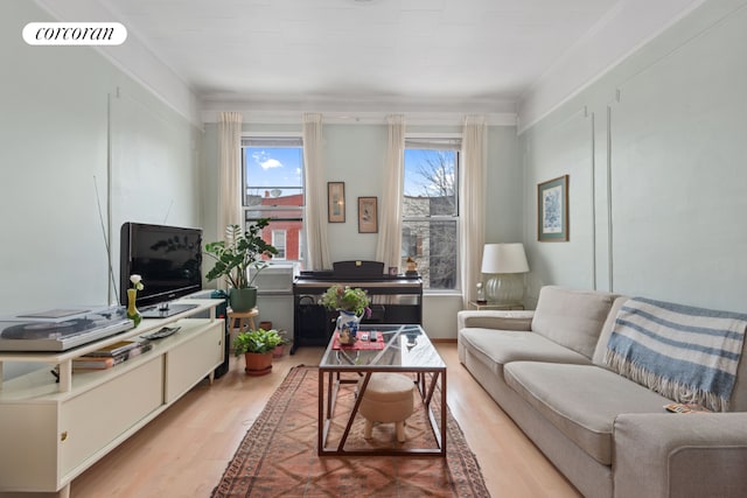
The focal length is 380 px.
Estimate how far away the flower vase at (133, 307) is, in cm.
225.8
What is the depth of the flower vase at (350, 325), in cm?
272.9
